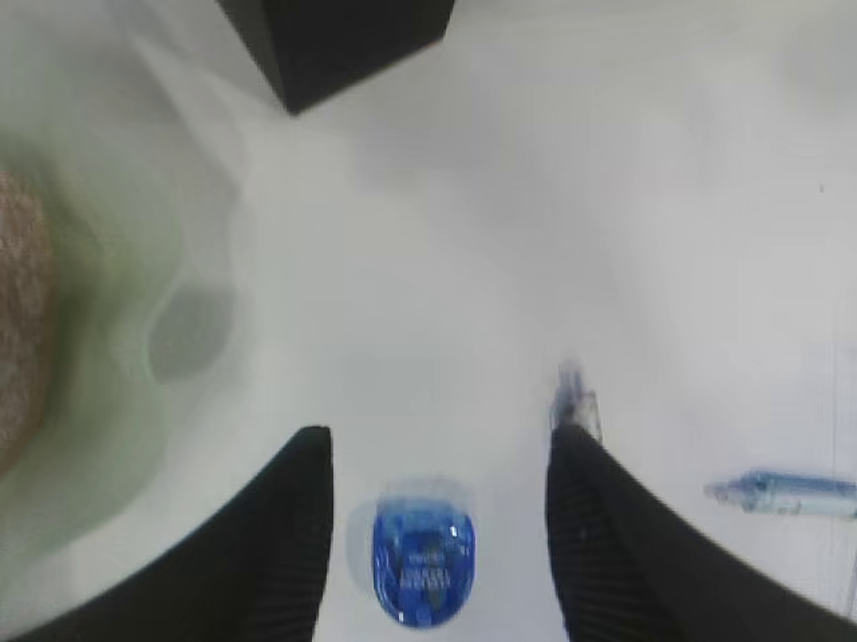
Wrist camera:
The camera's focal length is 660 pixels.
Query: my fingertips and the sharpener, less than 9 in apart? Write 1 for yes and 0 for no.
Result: 1
